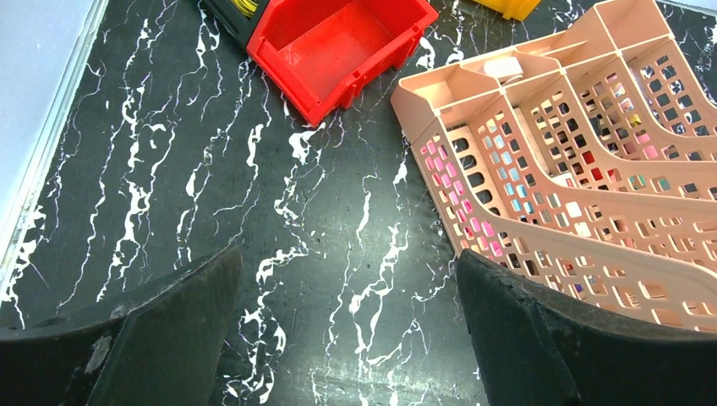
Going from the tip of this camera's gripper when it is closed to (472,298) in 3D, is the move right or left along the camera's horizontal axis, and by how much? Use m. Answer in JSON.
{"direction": "right", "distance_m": 0.045}

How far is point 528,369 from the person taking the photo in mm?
88

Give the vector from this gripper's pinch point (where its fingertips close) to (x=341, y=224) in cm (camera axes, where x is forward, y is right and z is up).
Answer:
(27.3, -1.0, -0.3)

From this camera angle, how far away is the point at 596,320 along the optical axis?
2.81 inches

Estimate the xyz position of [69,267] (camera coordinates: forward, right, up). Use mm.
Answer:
(375, -293, -63)

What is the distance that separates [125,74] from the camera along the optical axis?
41.9cm

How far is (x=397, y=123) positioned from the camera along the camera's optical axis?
0.455 m

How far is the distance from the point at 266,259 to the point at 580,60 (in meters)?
0.449

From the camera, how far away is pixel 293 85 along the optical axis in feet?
1.330

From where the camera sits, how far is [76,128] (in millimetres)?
401

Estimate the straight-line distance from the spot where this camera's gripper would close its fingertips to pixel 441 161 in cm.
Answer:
26.7

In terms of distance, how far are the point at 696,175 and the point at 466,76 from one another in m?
0.238

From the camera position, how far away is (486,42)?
49.6 centimetres

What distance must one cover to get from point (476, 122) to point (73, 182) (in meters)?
0.459

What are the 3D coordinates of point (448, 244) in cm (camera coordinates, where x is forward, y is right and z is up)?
(43.6, 11.5, -4.6)

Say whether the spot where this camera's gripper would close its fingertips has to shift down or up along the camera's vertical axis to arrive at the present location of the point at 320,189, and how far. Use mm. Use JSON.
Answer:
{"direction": "up", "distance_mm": 37}

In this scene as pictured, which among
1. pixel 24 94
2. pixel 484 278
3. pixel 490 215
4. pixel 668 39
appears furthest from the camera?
pixel 668 39

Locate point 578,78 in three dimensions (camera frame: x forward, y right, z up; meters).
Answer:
(0.441, 0.277, 0.157)

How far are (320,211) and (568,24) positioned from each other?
45.0cm

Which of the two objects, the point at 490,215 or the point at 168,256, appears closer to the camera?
the point at 490,215

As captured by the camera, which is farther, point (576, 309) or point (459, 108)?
point (459, 108)

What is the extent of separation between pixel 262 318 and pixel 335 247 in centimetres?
11.0

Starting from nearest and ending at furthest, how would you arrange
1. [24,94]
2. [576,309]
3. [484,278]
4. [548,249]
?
[576,309], [484,278], [548,249], [24,94]

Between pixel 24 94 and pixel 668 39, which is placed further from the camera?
pixel 668 39

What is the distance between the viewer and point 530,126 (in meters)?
0.468

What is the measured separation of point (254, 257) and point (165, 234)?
99mm

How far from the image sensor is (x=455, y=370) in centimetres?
41.1
